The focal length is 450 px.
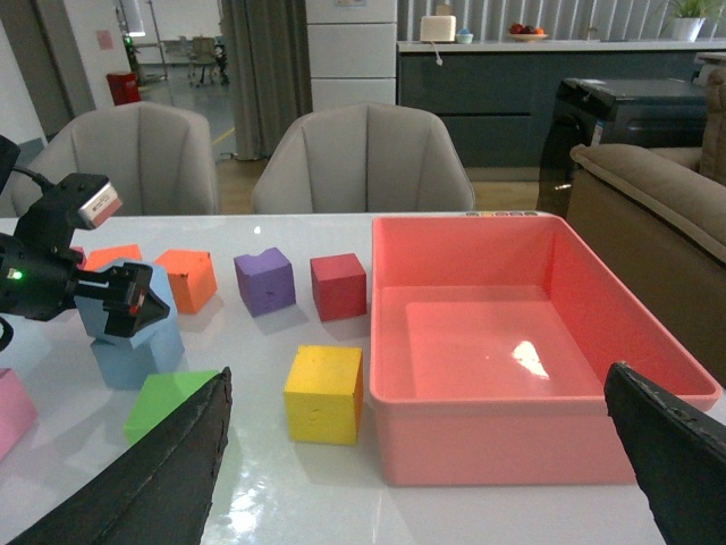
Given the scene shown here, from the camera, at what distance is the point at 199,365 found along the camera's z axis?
506 mm

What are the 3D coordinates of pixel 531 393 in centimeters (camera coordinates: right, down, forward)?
(17.0, 11.7, 45.7)

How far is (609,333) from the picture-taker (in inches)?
17.68

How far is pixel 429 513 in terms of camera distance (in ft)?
1.15

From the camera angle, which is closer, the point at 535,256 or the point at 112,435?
the point at 112,435

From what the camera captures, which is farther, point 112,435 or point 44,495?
point 112,435

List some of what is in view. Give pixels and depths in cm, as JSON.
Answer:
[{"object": "large pink plastic bin", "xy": [499, 340], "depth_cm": 53.2}]

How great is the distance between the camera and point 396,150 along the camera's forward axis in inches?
39.99

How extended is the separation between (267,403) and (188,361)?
4.74 inches

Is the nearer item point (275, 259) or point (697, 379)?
point (697, 379)

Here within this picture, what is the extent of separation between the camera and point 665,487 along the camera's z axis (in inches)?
3.22

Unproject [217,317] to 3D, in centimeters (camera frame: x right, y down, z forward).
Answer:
(-19.0, 5.1, 58.4)

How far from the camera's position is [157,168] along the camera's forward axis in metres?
1.05

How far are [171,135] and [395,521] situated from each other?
961 millimetres

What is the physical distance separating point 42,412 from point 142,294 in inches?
7.44

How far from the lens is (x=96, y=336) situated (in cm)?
43.6

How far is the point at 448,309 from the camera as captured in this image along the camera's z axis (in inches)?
23.19
